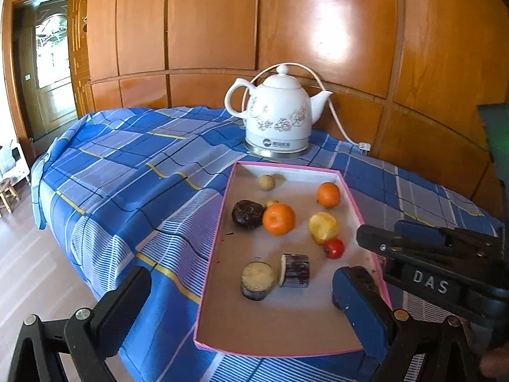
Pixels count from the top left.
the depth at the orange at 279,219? It's roughly 26.1 centimetres from the lens.
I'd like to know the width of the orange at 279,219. It's about 4.1 centimetres across.
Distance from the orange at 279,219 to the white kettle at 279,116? The distance is about 24.1 centimetres.
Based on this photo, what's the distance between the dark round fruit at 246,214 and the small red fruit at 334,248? I'd say 11.8 centimetres.
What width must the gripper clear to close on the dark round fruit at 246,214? Best guess: 4.0 centimetres.
